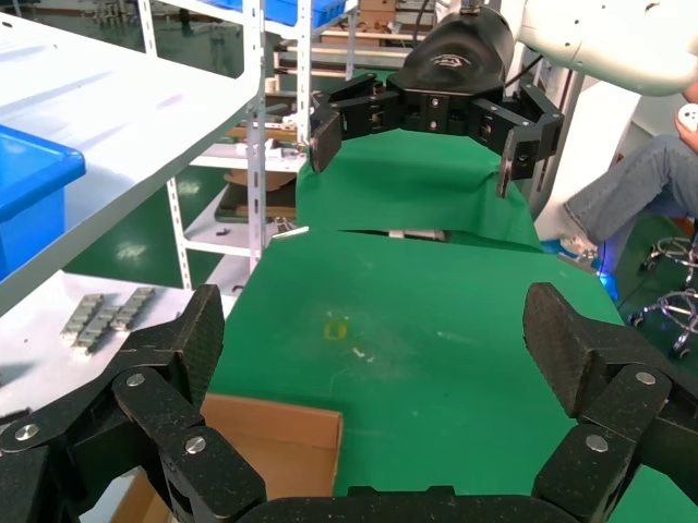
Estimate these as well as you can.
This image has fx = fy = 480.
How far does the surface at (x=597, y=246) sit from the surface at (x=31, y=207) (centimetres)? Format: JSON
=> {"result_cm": 205.7}
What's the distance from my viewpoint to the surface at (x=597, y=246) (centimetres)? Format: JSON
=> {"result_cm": 195.8}
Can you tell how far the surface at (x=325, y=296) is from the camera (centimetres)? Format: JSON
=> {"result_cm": 78.0}
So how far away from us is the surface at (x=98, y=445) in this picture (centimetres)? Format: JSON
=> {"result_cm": 9.5}
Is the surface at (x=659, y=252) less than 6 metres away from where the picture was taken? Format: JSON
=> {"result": true}
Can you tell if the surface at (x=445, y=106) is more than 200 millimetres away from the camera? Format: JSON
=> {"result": true}
